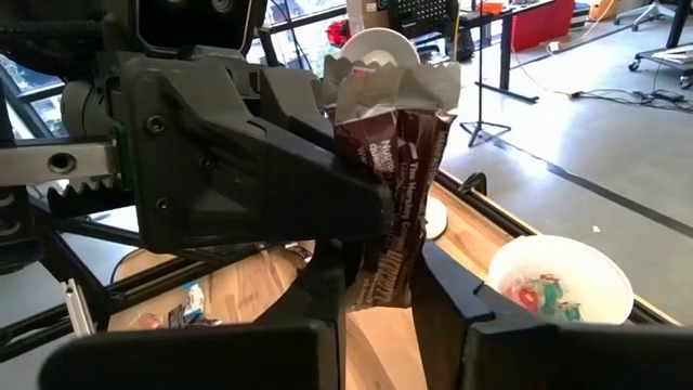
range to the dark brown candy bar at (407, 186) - 8.6 cm
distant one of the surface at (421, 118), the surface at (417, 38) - the surface at (417, 38)
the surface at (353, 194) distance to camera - 8.1 cm
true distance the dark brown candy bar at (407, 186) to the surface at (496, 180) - 234.8 cm
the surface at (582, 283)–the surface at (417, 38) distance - 221.7 cm
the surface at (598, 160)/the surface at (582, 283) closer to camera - the surface at (582, 283)
